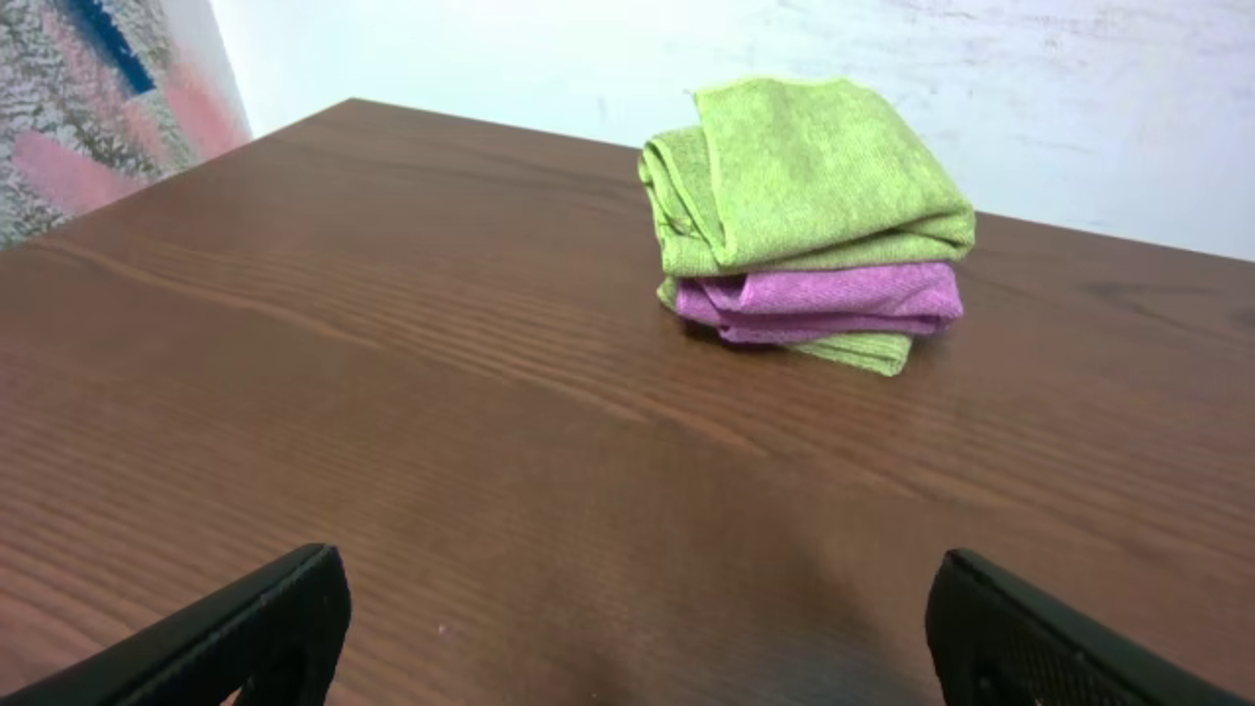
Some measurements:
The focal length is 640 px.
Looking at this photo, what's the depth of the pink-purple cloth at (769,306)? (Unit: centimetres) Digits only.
32.4
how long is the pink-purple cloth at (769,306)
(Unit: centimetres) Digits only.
14.7
